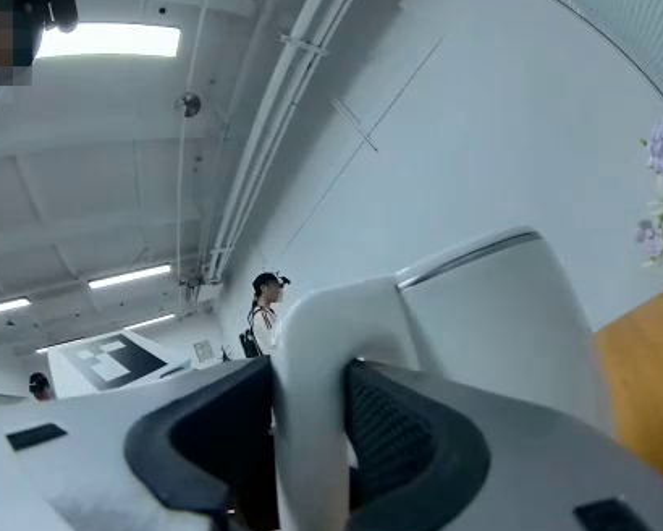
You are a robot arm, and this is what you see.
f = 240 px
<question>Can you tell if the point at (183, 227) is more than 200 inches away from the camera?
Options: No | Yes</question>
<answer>No</answer>
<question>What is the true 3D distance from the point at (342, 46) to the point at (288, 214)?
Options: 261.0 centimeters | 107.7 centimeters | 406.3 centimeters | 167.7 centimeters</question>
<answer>167.7 centimeters</answer>
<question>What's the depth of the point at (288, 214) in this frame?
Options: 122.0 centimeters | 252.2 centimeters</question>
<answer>252.2 centimeters</answer>
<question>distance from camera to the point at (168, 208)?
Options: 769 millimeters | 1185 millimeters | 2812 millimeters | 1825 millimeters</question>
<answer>2812 millimeters</answer>
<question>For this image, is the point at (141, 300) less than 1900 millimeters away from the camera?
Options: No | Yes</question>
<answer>No</answer>
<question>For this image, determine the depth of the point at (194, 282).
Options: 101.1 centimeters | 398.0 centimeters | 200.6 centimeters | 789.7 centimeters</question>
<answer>398.0 centimeters</answer>
